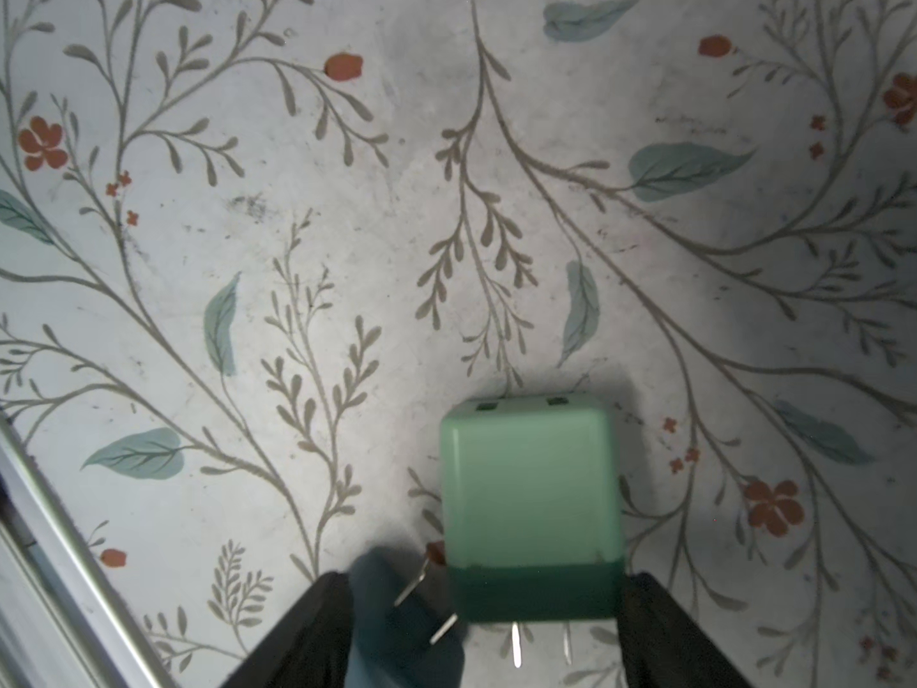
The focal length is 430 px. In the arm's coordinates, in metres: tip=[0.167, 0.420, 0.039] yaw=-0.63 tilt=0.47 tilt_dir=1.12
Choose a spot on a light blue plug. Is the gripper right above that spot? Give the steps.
Light blue plug: pixel (399, 644)
Going straight down, the gripper lands at: (495, 592)
Gap right in the picture ≈ -0.023 m
Gap up in the picture ≈ -0.016 m
Picture right, in the arm's axes = (cos(yaw), sin(yaw)) = (cos(-0.63), sin(-0.63)) = (0.808, -0.589)
Picture up, in the arm's axes = (-sin(yaw), cos(yaw)) = (0.589, 0.808)
Move = gap right × picture right + gap up × picture up = -0.023 × (0.808, -0.589) + (-0.016) × (0.589, 0.808) = (-0.028, 0.001) m
New position = tip + move = (0.167, 0.420) + (-0.028, 0.001) = (0.139, 0.421) m
Length of the move = √((-0.028)² + 0.001²) = 0.028 m
Lined up (within 0.02 m)? 0.028 ≥ 0.02, so no
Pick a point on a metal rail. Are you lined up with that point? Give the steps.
Metal rail: pixel (47, 572)
Going straight down, the gripper lands at: (495, 592)
Gap right in the picture ≈ -0.144 m
Gap up in the picture ≈ -0.016 m, ignoring height (the point only appears above the landing spot because of the viewpoint)
Picture right, in the arm's axes = (cos(yaw), sin(yaw)) = (cos(-0.63), sin(-0.63)) = (0.808, -0.589)
Picture up, in the arm's axes = (-sin(yaw), cos(yaw)) = (0.589, 0.808)
Move = gap right × picture right + gap up × picture up = -0.144 × (0.808, -0.589) + (-0.016) × (0.589, 0.808) = (-0.126, 0.072) m
New position = tip + move = (0.167, 0.420) + (-0.126, 0.072) = (0.041, 0.492) m
Length of the move = √((-0.126)² + 0.072²) = 0.145 m
Lined up (within 0.02 m)? 0.145 ≥ 0.02, so no
